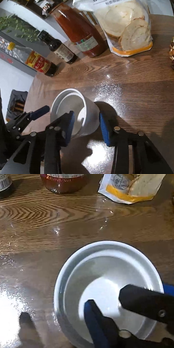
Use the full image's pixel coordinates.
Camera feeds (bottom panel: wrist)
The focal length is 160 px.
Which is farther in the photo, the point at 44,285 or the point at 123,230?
the point at 123,230

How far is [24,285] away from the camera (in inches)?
6.23

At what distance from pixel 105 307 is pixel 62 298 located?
69 mm

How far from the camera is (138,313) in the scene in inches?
4.17

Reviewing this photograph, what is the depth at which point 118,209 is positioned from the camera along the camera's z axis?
0.232 metres

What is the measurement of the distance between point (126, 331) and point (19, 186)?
248 millimetres

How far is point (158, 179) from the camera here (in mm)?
201

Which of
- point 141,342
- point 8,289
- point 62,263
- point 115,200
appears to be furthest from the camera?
point 115,200

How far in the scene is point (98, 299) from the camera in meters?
0.159

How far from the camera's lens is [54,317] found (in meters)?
0.151

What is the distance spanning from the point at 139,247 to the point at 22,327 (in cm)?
17.3

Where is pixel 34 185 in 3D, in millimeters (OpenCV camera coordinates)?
(-79, -124, 226)

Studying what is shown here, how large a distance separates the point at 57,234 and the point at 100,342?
0.468ft

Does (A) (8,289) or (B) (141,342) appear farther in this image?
(A) (8,289)

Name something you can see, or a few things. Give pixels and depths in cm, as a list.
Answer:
- deep white bowl [106,274]: 15.4 cm

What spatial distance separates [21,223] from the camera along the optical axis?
0.625 feet

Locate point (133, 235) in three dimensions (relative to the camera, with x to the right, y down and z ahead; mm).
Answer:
(67, -35, 216)

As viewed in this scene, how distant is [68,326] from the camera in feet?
0.317
